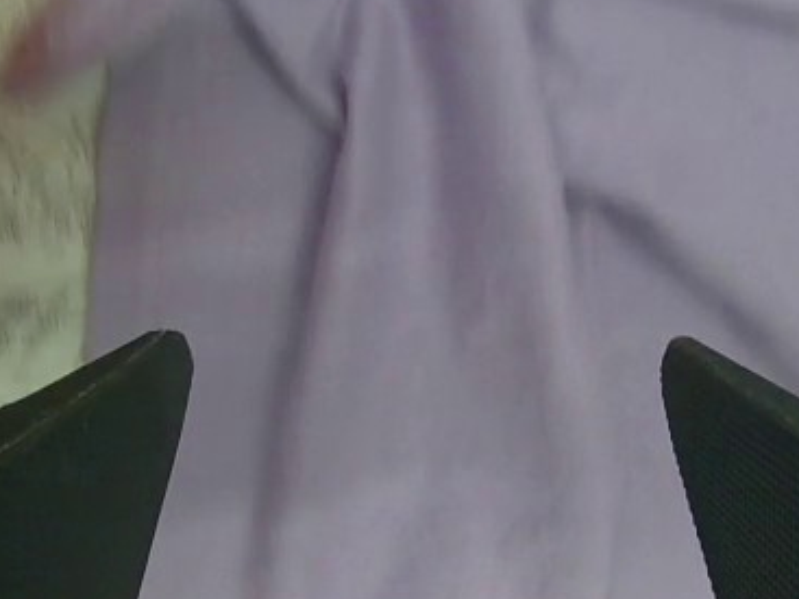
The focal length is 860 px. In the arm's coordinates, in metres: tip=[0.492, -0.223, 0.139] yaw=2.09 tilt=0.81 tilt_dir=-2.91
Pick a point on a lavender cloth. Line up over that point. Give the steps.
Lavender cloth: pixel (460, 133)
Where the gripper would land: (312, 270)
Gap right in the image ≈ 0.046 m
Gap up in the image ≈ 0.042 m
Image right, in the arm's axes = (cos(yaw), sin(yaw)) = (cos(2.09), sin(2.09)) = (-0.496, 0.868)
Image up, in the arm's axes = (-sin(yaw), cos(yaw)) = (-0.868, -0.496)
Move = gap right * image right + gap up * image up = 0.046 * (-0.496, 0.868) + 0.042 * (-0.868, -0.496) = (-0.059, 0.019) m
Target = tip + move = (0.492, -0.223) + (-0.059, 0.019) = (0.433, -0.204) m
Distance to move = sqrt((-0.059)^2 + 0.019^2) = 0.062 m
Lined up already (within 0.02 m)? 0.062 >= 0.02, so no
